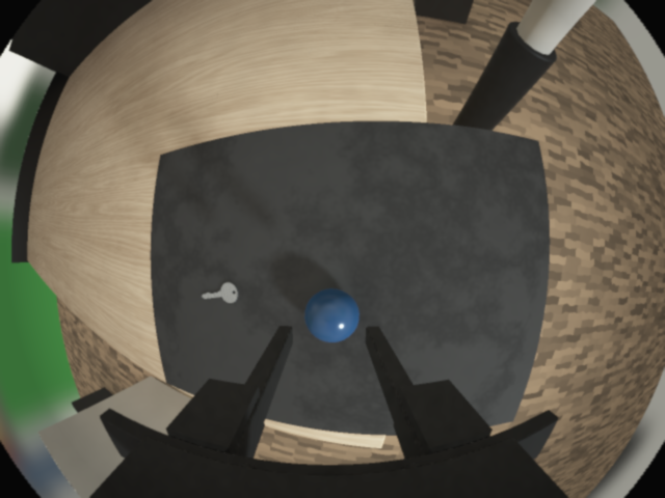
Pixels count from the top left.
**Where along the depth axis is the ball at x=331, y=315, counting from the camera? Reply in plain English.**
Around 18.1 cm.

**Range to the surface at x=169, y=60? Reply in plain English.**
28.3 cm or so.

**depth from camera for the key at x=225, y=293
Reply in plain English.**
Estimated at 24.5 cm.

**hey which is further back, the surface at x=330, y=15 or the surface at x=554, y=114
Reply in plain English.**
The surface at x=554, y=114 is deeper.

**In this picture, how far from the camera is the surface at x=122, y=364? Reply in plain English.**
Approximately 151.4 cm.

